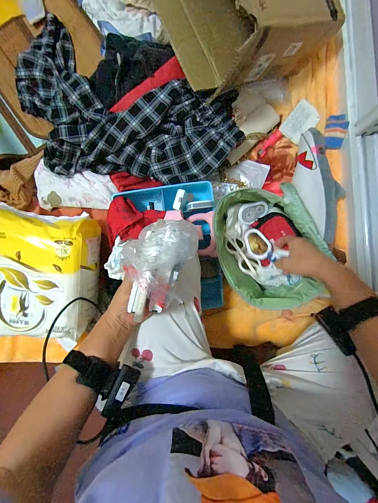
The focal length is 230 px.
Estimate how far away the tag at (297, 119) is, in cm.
63.2
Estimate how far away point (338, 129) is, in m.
0.61
